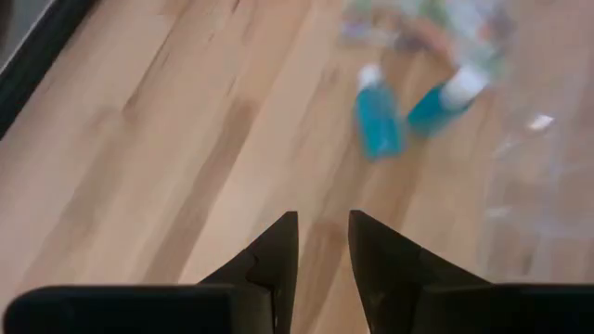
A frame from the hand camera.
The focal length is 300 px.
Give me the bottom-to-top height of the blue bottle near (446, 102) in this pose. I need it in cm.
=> 8.9cm
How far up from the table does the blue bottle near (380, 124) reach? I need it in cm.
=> 2.0cm
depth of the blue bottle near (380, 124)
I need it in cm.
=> 29.2cm
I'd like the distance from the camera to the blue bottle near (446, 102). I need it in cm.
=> 24.5cm
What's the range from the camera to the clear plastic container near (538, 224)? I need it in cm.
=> 29.2cm
